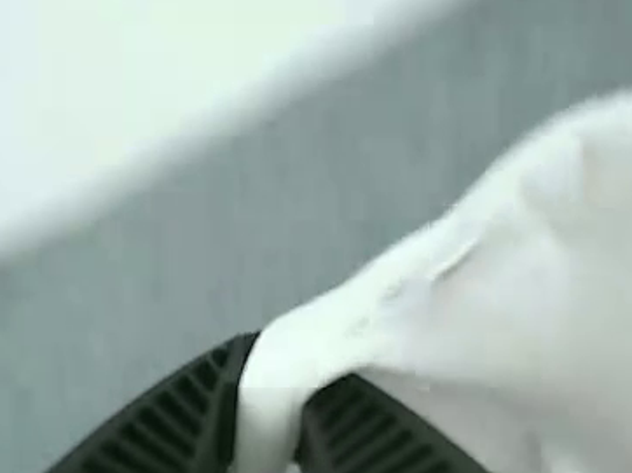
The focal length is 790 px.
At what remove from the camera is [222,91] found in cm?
52.2

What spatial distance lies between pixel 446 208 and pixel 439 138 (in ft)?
0.147

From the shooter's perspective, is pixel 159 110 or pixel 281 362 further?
pixel 159 110

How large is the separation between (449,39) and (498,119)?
0.221 feet

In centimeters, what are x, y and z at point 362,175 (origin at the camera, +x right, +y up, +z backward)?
(2.7, 3.6, -46.0)

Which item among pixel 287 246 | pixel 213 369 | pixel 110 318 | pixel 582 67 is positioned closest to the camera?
pixel 213 369

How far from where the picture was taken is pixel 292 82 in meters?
0.514

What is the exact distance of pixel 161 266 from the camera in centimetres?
50.9

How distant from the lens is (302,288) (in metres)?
0.450

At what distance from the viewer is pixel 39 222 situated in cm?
58.5

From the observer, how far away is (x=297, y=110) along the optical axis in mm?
503

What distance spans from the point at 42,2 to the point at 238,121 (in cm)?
14.1

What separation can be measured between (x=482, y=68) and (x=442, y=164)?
2.44 inches

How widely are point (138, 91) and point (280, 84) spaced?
0.303ft

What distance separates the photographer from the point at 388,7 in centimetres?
49.0

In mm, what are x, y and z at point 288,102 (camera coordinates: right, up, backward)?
(-18, 87, -509)

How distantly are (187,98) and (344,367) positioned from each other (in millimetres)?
422

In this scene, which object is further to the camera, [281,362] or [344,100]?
[344,100]

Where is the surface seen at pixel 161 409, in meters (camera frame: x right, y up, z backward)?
(-0.022, -0.024, -0.110)

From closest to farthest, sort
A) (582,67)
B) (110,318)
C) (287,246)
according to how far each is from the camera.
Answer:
(582,67), (287,246), (110,318)

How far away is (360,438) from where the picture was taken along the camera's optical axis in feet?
0.356

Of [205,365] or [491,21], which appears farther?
[491,21]

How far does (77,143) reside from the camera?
53.8 centimetres
